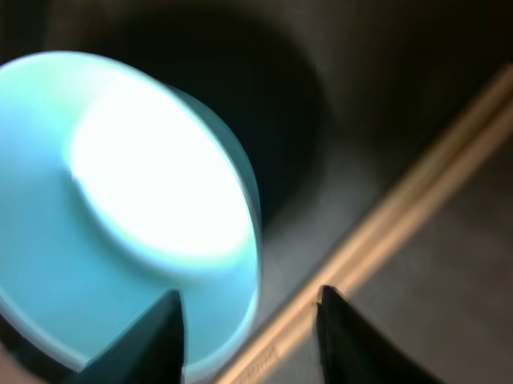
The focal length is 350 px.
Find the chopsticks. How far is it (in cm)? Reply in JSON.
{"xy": [419, 203], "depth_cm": 12.9}
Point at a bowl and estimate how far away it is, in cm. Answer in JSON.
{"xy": [89, 213], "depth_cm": 16.6}
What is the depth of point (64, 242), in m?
0.161
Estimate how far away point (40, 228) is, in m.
0.153
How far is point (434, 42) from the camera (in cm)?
11.2
